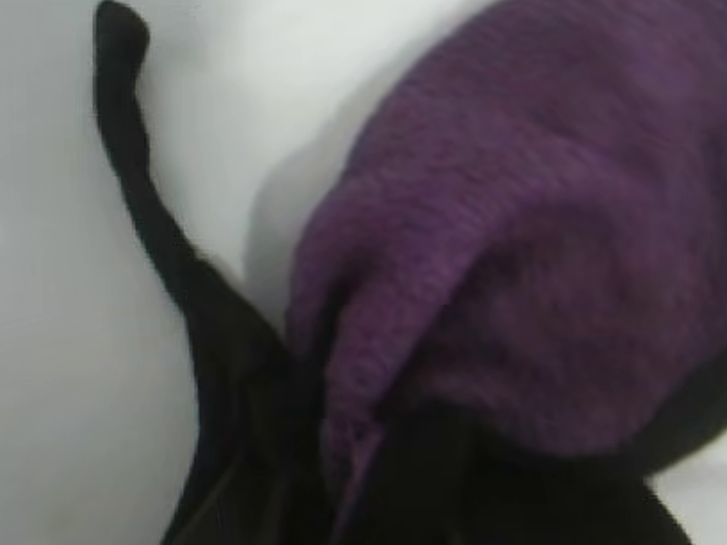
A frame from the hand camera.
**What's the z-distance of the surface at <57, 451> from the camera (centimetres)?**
13.9

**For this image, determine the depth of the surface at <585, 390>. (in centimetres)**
12.4

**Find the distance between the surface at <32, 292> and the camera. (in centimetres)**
14.0

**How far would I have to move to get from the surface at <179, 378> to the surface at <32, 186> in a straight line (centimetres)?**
3.7

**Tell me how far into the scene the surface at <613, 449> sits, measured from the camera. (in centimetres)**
12.4

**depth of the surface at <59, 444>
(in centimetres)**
13.9

